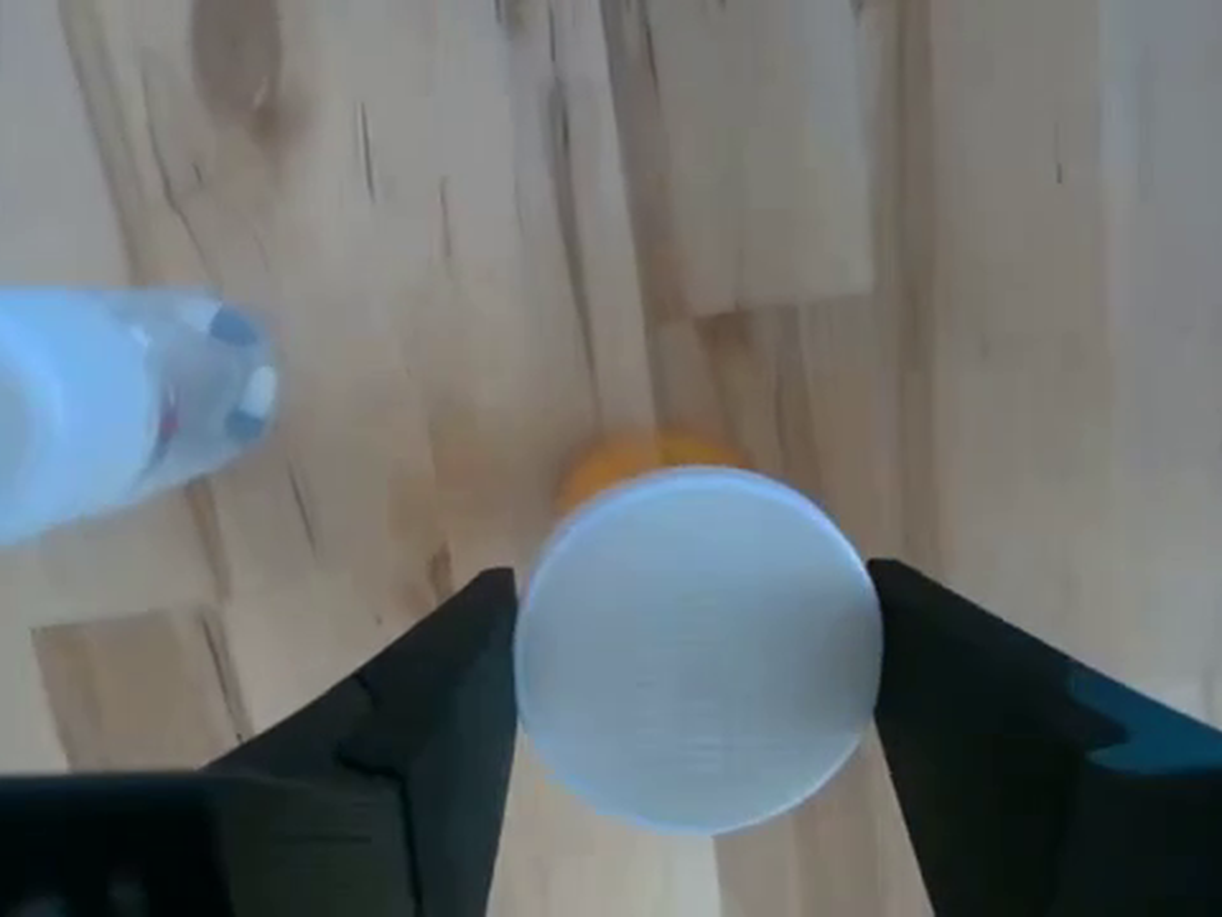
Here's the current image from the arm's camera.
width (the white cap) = 0.04 m
